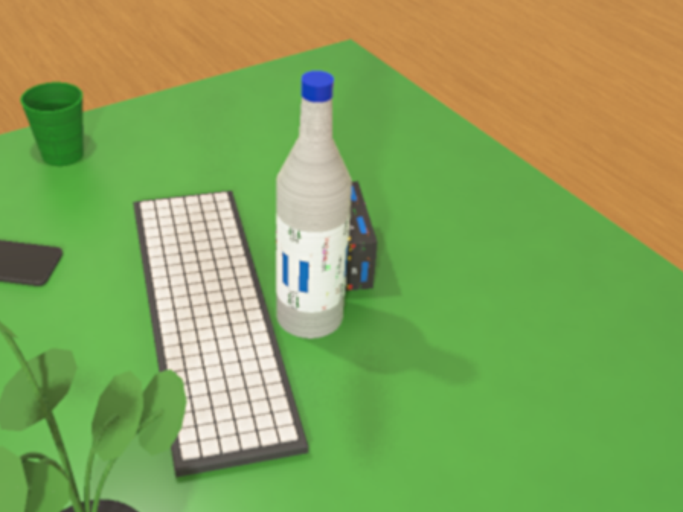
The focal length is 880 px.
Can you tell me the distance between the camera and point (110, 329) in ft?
3.203

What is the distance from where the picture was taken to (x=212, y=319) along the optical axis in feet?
3.205

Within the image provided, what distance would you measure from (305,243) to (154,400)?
0.949 ft

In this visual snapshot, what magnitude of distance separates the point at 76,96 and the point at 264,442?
0.607 meters

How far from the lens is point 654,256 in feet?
3.686

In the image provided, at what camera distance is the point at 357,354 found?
966mm

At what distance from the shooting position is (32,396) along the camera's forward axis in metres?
0.569

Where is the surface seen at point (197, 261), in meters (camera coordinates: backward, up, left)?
(-1.052, -0.006, 0.173)

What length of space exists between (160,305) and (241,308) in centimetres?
9.1

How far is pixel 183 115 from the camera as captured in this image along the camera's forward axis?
1.332 meters

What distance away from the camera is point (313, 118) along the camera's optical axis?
0.829 meters

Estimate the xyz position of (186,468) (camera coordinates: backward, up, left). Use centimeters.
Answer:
(-82.3, -20.1, 14.6)

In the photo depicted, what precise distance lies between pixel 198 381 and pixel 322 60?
74.9 centimetres

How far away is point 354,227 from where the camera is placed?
3.351 feet

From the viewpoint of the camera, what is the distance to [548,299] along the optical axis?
105.1cm

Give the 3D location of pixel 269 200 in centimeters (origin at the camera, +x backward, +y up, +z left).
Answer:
(-117.7, 7.4, 9.7)

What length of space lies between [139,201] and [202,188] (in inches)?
3.65
